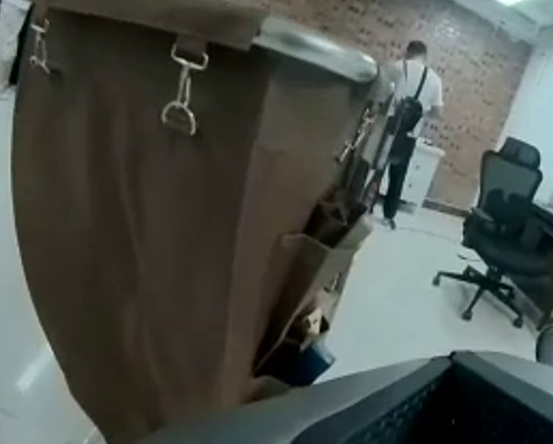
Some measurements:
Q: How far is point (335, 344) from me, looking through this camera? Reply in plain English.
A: The distance between the lens and point (335, 344) is 1.391 m.
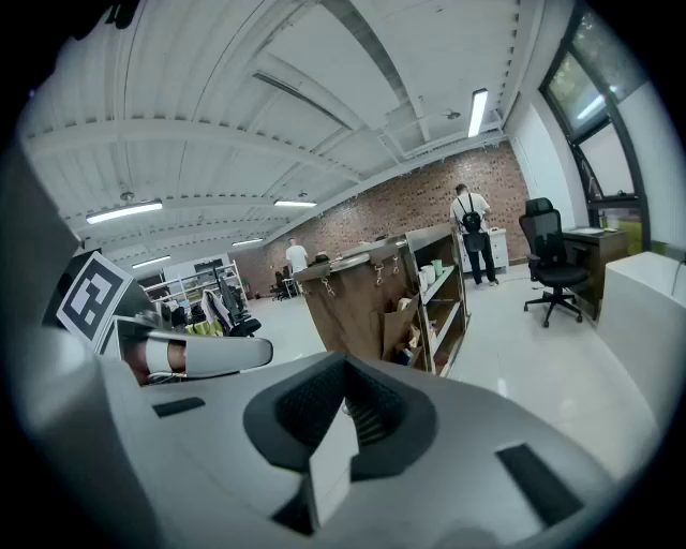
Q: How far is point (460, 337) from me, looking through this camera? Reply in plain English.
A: The distance between the lens and point (460, 337) is 1.086 m.
